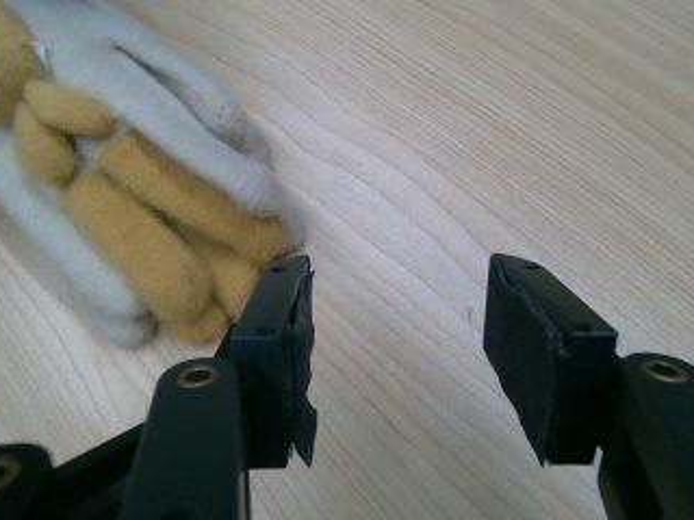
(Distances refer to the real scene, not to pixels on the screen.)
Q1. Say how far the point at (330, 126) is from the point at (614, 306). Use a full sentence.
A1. The distance separating the point at (330, 126) and the point at (614, 306) is roughly 13.4 cm.

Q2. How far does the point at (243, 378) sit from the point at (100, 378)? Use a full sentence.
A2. The direct distance between the point at (100, 378) and the point at (243, 378) works out to 11.5 cm.

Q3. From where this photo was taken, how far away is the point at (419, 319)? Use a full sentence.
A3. From the lens, the point at (419, 319) is about 16.9 cm away.

